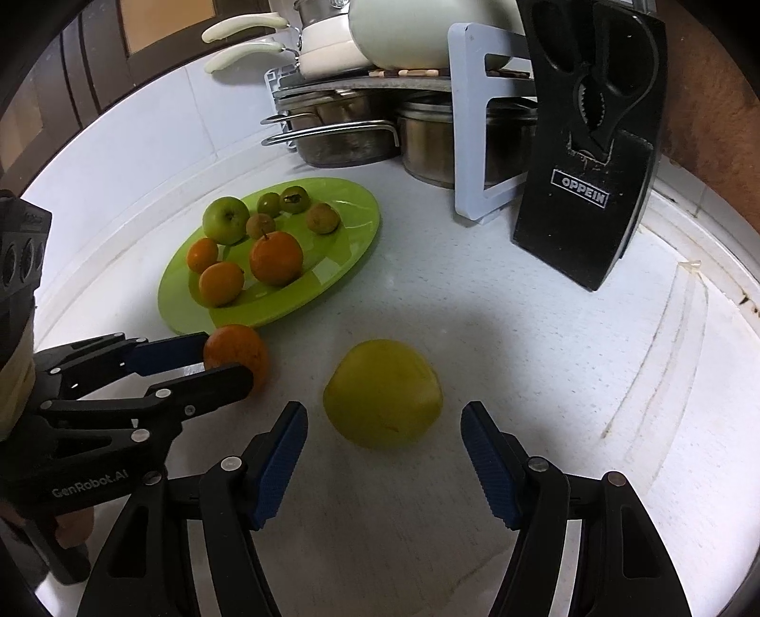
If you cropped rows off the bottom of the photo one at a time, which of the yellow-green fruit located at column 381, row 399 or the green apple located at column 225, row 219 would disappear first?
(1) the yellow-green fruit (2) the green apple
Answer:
(1) the yellow-green fruit
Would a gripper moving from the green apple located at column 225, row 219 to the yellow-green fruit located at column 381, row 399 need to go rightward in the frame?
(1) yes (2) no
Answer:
(1) yes
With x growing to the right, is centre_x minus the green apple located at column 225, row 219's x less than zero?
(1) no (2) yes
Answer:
(1) no
